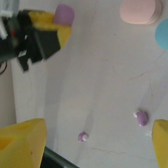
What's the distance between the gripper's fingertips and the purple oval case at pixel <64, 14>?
9.3 in
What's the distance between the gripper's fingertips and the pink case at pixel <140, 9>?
7.3 in
